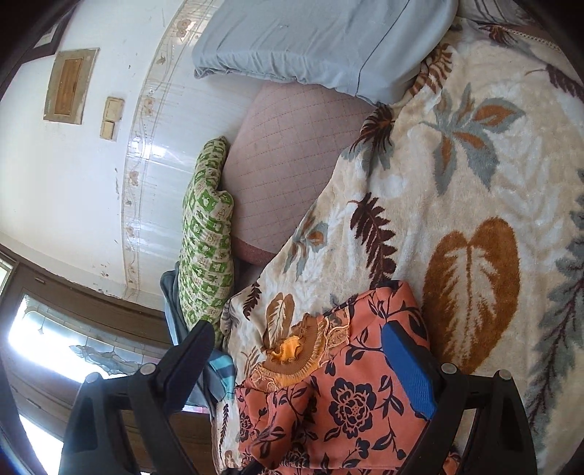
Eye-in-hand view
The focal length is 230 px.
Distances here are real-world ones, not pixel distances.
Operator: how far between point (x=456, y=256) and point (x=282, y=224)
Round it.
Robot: ~41 centimeters
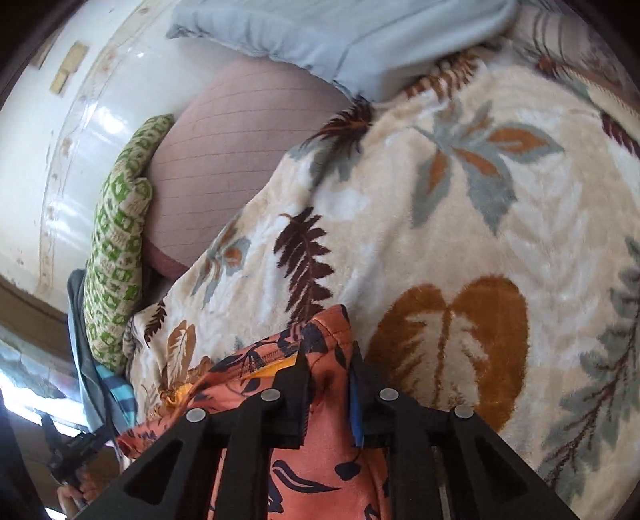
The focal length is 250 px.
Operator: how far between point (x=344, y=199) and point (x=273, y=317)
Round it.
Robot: ~13 centimeters
